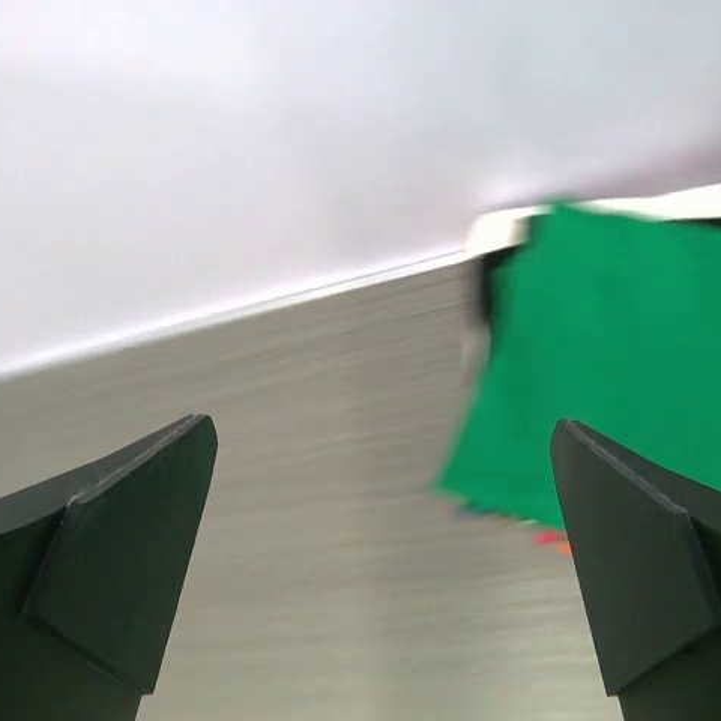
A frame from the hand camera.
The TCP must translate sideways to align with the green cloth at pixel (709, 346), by twenty centimetres to the right.
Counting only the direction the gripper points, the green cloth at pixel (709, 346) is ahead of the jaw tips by fifteen centimetres.
